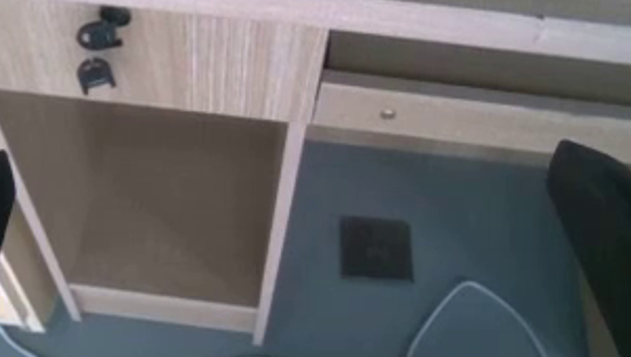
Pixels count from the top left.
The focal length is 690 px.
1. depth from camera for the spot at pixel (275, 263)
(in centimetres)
82.3
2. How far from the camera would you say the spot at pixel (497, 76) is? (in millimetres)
549
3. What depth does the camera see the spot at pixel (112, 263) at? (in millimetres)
962
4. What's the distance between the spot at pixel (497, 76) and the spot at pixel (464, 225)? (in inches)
28.1
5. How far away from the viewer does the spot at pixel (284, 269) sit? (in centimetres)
114.3
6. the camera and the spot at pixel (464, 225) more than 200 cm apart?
No
